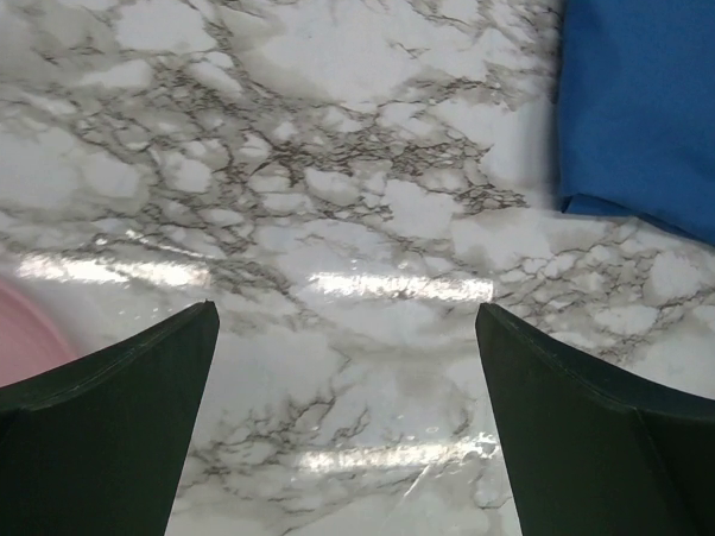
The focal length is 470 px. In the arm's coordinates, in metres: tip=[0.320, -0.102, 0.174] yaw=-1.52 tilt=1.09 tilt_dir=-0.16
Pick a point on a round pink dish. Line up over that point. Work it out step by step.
Round pink dish: pixel (23, 345)
Where the gripper would land: (265, 326)
Offset right in the picture ≈ -0.129 m
Offset up in the picture ≈ -0.011 m
Picture right, in the arm's axes = (cos(yaw), sin(yaw)) = (cos(-1.52), sin(-1.52)) = (0.051, -0.999)
Picture up, in the arm's axes = (-sin(yaw), cos(yaw)) = (0.999, 0.051)
Move = offset right * picture right + offset up * picture up = -0.129 * (0.051, -0.999) + (-0.011) * (0.999, 0.051) = (-0.018, 0.128) m
Goal = tip + move = (0.320, -0.102) + (-0.018, 0.128) = (0.302, 0.026) m
Length of the move = sqrt((-0.018)^2 + 0.128^2) = 0.129 m
Lined up already (within 0.02 m)? 0.129 >= 0.02, so no
